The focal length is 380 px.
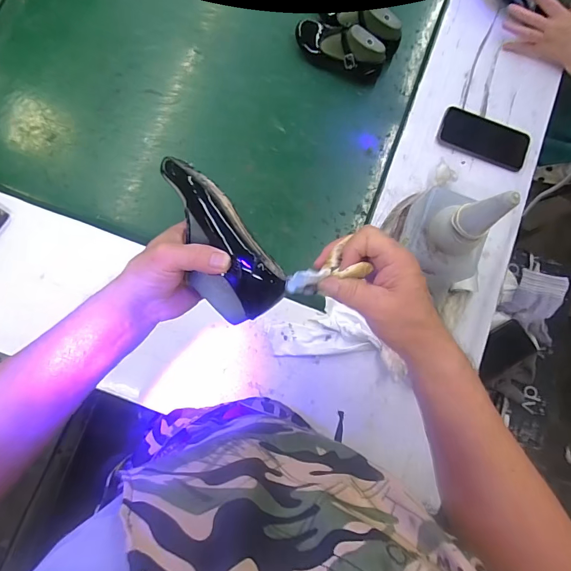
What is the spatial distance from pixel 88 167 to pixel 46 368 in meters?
0.54

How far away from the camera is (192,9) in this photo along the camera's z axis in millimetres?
786

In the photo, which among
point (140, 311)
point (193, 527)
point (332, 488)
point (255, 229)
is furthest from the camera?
point (255, 229)

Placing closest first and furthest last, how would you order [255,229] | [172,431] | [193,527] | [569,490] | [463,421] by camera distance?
[193,527] → [463,421] → [172,431] → [255,229] → [569,490]

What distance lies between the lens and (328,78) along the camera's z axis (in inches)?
29.61

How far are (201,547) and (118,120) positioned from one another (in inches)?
30.62

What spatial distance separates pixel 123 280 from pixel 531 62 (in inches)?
33.15

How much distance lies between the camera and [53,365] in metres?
0.33

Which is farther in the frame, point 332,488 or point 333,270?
point 333,270

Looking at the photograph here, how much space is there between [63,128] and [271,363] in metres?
0.60

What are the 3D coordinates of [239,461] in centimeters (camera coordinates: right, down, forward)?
(-3.5, 13.2, 28.6)

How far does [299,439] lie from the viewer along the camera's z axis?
1.134 feet

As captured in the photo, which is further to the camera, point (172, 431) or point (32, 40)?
point (32, 40)

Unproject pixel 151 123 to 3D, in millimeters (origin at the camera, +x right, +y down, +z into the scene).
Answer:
(-267, -323, 758)

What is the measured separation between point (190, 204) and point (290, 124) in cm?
44.5

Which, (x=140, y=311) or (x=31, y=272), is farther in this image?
(x=31, y=272)

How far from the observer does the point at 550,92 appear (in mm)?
722

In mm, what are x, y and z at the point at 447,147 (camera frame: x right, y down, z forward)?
(299, -254, 700)

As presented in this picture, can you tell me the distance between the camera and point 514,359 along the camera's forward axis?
73.0cm

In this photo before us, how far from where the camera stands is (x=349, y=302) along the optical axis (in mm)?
339

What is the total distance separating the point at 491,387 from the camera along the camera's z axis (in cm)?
73.5

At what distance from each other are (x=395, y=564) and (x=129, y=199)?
2.341 ft

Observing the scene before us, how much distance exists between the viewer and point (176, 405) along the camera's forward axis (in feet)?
2.04
